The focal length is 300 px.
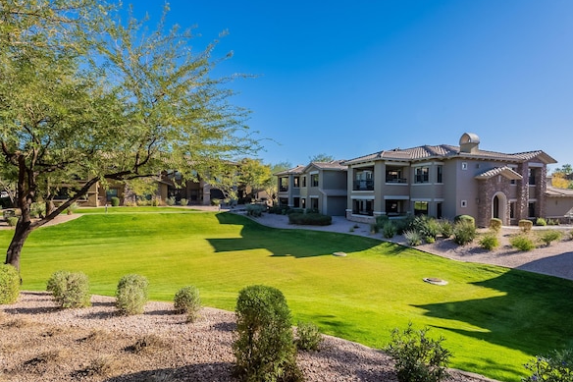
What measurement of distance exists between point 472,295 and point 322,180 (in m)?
27.1

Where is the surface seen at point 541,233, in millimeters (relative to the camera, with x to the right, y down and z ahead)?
(17069, 2849, 20199)

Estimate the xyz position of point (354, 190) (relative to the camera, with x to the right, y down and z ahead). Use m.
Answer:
(7.84, -0.09, 34.46)

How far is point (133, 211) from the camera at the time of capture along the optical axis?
34.3m

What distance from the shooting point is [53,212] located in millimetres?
9067

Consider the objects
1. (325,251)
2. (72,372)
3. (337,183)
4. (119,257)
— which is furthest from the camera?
(337,183)

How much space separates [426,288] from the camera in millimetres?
13109

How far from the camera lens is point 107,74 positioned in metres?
7.54

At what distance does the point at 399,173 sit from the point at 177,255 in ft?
78.5

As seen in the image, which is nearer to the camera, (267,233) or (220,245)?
(220,245)

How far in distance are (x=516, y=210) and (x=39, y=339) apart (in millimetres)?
35611

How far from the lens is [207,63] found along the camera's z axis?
7962 millimetres

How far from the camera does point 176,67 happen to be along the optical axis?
307 inches

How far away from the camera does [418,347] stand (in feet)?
14.9

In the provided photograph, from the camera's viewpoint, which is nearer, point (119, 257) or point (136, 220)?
point (119, 257)

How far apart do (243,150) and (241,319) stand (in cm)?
530

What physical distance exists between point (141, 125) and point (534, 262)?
19.6 meters

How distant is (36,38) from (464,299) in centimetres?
1553

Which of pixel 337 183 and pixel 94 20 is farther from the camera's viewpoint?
pixel 337 183

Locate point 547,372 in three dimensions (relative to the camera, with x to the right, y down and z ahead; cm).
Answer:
(316, 220, 361)

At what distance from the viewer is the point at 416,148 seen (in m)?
33.2

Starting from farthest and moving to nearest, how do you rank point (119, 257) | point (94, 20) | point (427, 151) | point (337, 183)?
1. point (337, 183)
2. point (427, 151)
3. point (119, 257)
4. point (94, 20)

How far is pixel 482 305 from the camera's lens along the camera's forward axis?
1119 centimetres
